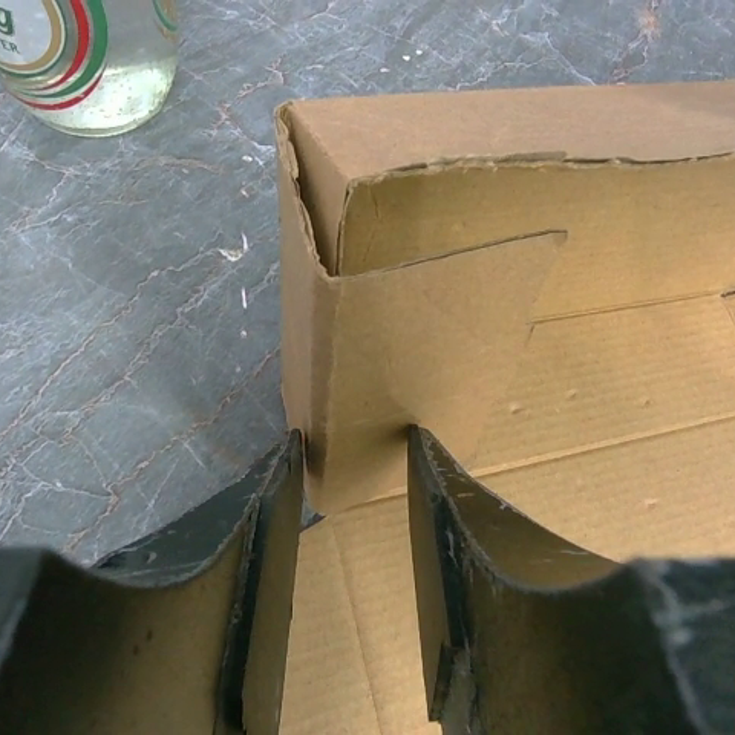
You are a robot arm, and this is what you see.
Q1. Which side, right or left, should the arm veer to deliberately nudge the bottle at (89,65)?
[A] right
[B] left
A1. [B]

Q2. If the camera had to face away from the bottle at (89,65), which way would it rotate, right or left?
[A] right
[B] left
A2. [A]

